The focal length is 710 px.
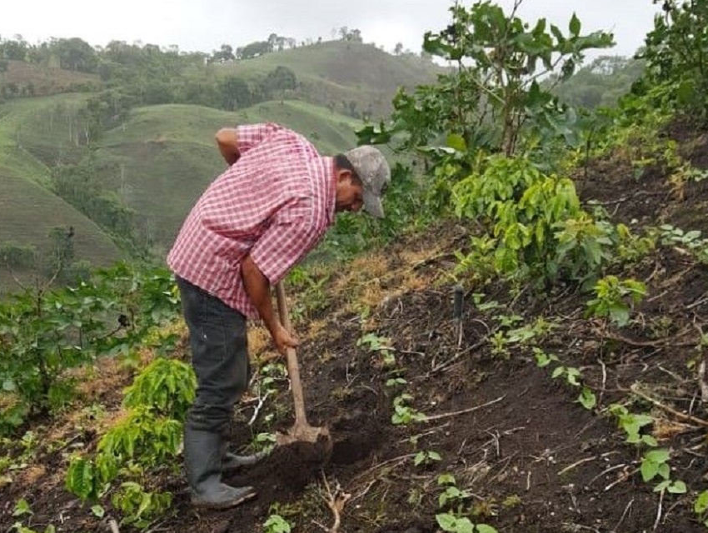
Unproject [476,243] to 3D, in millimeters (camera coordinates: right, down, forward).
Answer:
(663, -124, 3842)

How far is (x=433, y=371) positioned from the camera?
3235 millimetres

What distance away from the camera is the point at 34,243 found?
52.1 meters

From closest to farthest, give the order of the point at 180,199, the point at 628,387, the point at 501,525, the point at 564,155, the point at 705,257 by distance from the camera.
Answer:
the point at 501,525, the point at 628,387, the point at 705,257, the point at 564,155, the point at 180,199

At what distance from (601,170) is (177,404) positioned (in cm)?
388

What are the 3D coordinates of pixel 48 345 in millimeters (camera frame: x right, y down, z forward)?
(-1798, 463, 4177)

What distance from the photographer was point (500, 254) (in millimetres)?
3247

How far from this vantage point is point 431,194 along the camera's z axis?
469 centimetres

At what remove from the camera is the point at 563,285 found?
338cm

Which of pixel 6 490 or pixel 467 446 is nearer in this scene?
pixel 467 446

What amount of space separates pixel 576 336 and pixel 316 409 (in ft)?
4.06

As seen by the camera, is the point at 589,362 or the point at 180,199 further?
the point at 180,199

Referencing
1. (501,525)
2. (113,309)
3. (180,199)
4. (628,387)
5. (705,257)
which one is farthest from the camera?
(180,199)

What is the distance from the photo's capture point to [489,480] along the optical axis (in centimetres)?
230

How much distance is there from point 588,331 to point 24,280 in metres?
44.4

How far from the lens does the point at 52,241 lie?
5078 centimetres

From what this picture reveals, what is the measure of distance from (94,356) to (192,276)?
7.02 feet

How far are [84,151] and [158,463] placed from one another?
3099 inches

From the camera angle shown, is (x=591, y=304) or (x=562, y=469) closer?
(x=562, y=469)

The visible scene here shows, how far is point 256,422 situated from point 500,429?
1.34 metres

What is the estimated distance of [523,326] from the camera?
3.24 meters

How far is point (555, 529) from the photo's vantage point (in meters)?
2.00

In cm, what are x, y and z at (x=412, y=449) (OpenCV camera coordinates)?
(22, 69, 269)
